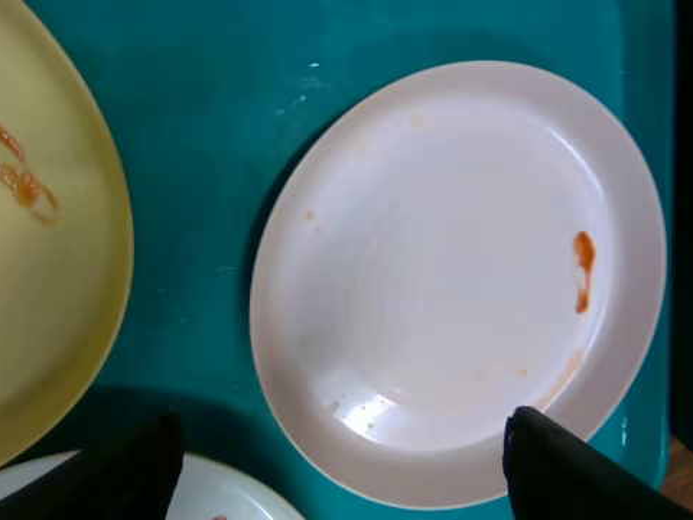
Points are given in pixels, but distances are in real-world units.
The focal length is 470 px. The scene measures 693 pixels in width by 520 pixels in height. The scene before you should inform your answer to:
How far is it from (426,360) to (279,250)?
0.09 meters

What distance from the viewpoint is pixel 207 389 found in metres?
0.19

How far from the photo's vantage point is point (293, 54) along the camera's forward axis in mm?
177

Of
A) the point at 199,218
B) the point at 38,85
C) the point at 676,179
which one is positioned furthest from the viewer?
the point at 676,179

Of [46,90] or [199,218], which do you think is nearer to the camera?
[46,90]

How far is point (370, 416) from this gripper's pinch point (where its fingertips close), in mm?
122

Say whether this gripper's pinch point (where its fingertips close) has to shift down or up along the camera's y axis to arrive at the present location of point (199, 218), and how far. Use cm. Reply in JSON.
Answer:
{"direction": "up", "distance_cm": 5.0}

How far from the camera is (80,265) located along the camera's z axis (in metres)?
0.17

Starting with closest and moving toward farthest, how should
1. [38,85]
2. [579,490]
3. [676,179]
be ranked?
[579,490]
[38,85]
[676,179]

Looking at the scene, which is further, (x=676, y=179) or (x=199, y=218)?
(x=676, y=179)

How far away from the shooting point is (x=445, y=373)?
218 millimetres

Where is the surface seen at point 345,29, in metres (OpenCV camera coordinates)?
(0.000, -0.089, 0.180)

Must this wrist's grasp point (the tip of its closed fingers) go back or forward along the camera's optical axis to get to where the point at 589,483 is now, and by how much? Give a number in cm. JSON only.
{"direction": "back", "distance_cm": 2.9}

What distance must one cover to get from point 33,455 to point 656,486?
30.9cm

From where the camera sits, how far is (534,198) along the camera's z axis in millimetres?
213

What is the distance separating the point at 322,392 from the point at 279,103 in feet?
0.39

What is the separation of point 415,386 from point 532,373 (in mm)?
62

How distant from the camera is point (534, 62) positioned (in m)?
0.20

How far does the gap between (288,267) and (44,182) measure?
89 millimetres

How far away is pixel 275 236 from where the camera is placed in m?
0.18

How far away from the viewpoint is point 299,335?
0.639ft

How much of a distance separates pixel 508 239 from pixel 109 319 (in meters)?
0.17

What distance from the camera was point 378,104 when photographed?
174 mm

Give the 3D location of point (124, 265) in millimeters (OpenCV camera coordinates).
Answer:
(-76, 2, 160)

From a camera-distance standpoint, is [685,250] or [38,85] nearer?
[38,85]

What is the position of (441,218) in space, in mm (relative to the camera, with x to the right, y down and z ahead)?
(41, -18, 203)

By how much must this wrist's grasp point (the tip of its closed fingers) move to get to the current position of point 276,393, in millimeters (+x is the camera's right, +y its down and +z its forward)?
(-27, 20, 93)
